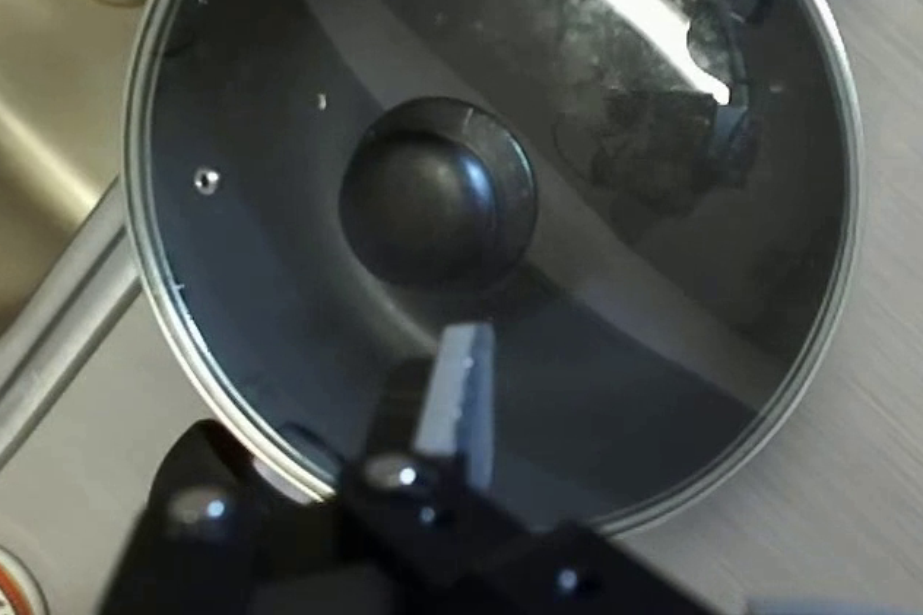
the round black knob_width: 5.3 centimeters
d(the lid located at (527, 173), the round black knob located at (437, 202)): 3.1 centimeters
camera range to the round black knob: 28.6 centimeters
